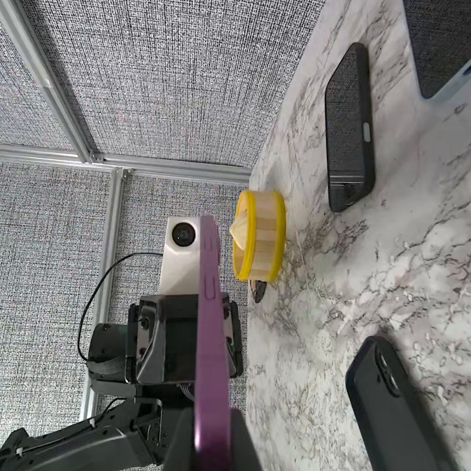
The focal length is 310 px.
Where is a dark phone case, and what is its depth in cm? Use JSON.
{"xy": [346, 96], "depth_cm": 32.3}
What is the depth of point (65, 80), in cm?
64.5
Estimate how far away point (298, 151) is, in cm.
49.1
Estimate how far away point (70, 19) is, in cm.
51.8
